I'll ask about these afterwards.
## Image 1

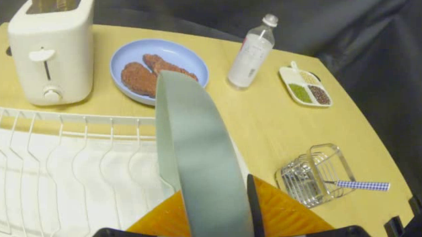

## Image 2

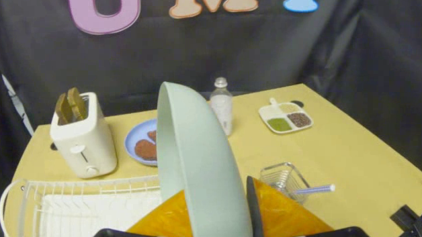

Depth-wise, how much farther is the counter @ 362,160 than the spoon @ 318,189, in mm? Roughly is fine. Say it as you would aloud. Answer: one hundred ninety-eight millimetres
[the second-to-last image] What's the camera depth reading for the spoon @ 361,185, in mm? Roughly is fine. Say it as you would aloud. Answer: two hundred forty-seven millimetres
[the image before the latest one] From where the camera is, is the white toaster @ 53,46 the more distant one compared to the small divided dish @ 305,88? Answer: no
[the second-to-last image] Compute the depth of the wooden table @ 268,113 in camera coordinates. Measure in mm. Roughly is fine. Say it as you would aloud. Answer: four hundred seventy-eight millimetres
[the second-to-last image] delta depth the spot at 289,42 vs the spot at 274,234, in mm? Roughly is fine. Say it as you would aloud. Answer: seven hundred thirty-nine millimetres
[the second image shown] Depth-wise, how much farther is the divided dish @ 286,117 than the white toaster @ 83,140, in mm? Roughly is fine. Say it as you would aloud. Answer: two hundred seventy-six millimetres
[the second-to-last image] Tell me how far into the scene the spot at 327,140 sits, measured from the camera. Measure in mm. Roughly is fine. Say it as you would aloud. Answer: four hundred seventy-nine millimetres
